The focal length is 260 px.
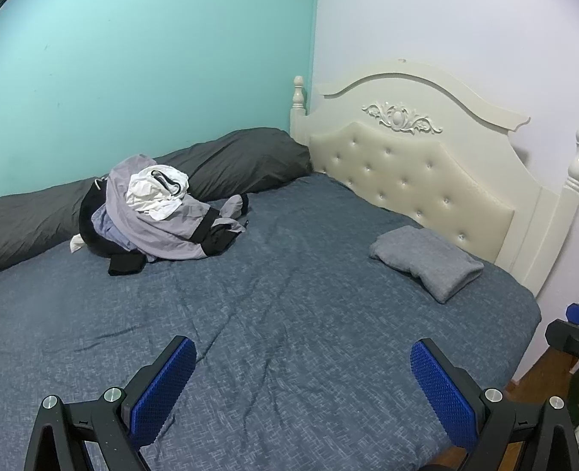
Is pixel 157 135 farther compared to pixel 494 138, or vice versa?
pixel 157 135

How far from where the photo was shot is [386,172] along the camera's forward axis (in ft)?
3.276

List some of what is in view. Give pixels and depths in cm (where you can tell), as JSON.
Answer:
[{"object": "blue bedspread", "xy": [285, 311], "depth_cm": 58.8}, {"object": "cream tufted headboard", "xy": [426, 178], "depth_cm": 85.5}, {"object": "dark grey rolled duvet", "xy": [45, 221]}]

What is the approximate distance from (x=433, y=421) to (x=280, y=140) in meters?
1.198

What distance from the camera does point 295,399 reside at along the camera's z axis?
0.392 meters

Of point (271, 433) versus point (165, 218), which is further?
point (165, 218)

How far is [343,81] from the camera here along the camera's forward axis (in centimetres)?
103.4

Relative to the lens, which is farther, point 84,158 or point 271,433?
point 84,158

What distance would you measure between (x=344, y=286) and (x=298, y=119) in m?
1.054

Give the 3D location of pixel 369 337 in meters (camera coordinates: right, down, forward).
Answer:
(0.166, 0.209, 0.510)

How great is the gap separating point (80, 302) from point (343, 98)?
48.32 inches

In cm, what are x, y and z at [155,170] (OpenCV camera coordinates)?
(-46.1, -23.4, 83.0)

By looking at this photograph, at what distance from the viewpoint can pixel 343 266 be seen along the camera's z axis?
735 mm

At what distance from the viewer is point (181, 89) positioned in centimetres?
105.4

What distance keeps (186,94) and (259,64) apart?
15.59 inches

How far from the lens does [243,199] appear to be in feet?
3.249

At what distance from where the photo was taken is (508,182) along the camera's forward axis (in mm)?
607

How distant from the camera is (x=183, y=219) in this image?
784 millimetres
